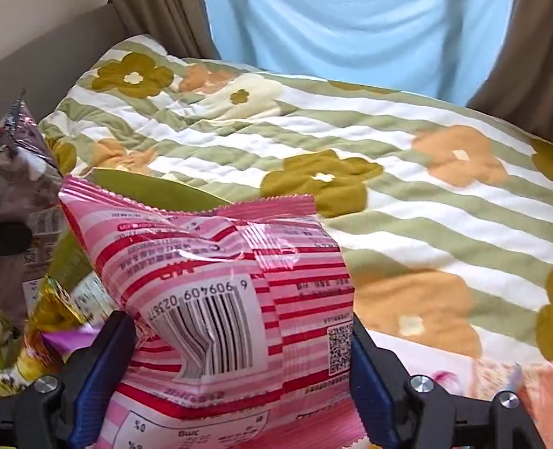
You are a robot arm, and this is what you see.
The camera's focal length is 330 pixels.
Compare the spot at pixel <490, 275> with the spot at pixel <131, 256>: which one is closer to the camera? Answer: The spot at pixel <131, 256>.
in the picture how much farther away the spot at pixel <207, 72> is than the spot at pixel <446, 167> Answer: 0.408 meters.
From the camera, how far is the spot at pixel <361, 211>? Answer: 0.676 meters.
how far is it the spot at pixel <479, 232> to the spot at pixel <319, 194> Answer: 0.366 meters.
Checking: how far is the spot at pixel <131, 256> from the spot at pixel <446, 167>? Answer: 0.821 meters.
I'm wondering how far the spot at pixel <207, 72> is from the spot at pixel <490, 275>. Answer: 1.133 meters.
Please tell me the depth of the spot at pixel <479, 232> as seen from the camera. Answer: 0.611 meters.
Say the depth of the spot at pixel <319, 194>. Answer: 0.707 meters.
